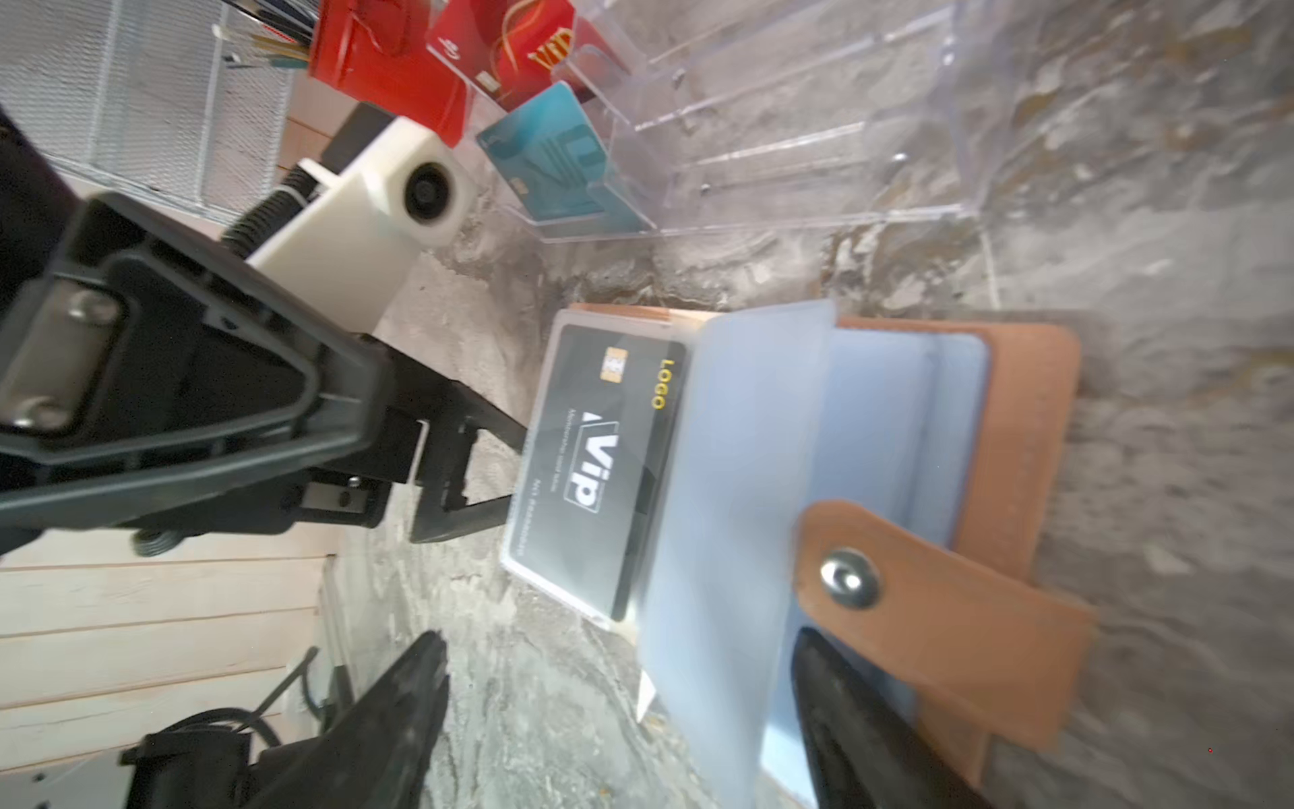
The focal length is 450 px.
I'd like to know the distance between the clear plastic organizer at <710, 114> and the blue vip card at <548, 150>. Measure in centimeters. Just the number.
6.4
